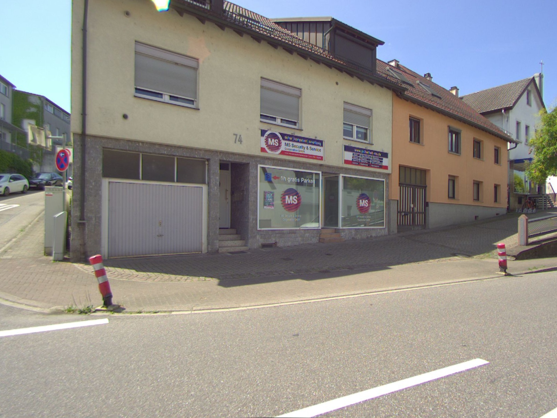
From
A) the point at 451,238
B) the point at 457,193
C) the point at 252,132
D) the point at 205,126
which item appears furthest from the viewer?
the point at 457,193

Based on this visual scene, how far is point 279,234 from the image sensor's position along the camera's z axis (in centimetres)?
1256

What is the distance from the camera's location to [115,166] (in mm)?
9661

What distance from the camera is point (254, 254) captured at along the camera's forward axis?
1046 centimetres

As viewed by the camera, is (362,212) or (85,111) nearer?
(85,111)

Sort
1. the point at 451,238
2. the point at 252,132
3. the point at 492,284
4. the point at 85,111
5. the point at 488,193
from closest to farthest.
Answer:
the point at 492,284 → the point at 85,111 → the point at 252,132 → the point at 451,238 → the point at 488,193

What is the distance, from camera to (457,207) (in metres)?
20.4

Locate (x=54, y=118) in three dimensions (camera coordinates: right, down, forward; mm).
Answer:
(-31136, -12071, 48188)

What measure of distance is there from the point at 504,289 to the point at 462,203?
15.2 meters

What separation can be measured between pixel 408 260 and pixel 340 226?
4037mm

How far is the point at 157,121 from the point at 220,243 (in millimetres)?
4167

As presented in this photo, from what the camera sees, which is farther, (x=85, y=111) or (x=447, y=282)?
(x=85, y=111)

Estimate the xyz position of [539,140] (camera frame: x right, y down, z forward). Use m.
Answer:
(12.32, -3.10, 16.00)

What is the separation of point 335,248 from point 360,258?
1641 millimetres

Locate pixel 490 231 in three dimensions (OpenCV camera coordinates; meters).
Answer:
(10.50, 1.08, 16.81)

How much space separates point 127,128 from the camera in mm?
9371

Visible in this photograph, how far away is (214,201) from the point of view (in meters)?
11.0

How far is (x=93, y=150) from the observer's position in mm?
9025

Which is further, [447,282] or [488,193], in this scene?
[488,193]

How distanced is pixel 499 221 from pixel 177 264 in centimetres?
1930

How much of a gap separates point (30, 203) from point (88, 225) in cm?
1409

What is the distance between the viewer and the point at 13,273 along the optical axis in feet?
23.9

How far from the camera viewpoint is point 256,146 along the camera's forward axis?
11.8 meters
